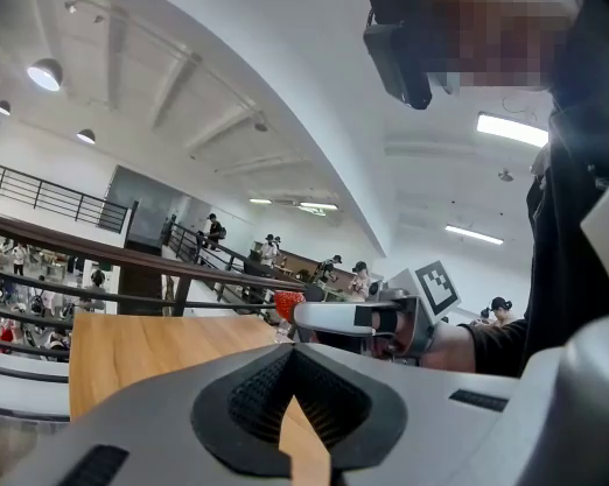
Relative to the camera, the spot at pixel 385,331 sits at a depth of 0.15 m.
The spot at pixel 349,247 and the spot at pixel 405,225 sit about 1.52 m from each other.
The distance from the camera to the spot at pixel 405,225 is 4.07 m.
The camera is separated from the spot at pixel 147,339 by 0.43 m.
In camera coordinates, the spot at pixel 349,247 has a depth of 4.62 m.
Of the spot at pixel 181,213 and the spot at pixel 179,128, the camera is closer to the spot at pixel 179,128.
